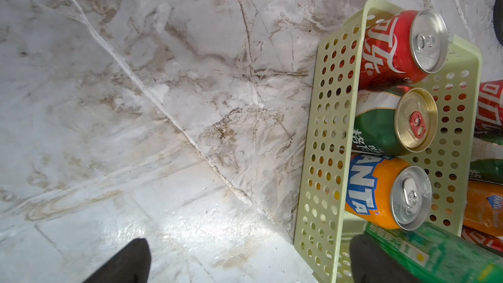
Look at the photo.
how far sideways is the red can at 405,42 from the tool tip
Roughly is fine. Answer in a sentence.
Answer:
In the left-right direction, the red can at 405,42 is displaced from the claw by 5 in right.
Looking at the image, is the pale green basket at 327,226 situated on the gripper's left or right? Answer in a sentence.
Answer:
Relative to the end effector, the pale green basket at 327,226 falls on the right.
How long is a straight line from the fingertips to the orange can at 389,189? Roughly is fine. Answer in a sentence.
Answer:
Measured from the fingertips, the orange can at 389,189 is 6 in away.
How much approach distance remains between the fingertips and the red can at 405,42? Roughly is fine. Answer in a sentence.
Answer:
Along where the gripper points, the separation between its tips and the red can at 405,42 is 5 in.
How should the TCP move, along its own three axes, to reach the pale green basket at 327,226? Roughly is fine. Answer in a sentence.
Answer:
Measured from the fingertips in the tool frame, the pale green basket at 327,226 lies 3 in right, 4 in down and 4 in forward.
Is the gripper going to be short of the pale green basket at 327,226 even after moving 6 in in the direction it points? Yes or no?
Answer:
No.
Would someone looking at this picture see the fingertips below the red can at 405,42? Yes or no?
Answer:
Yes.
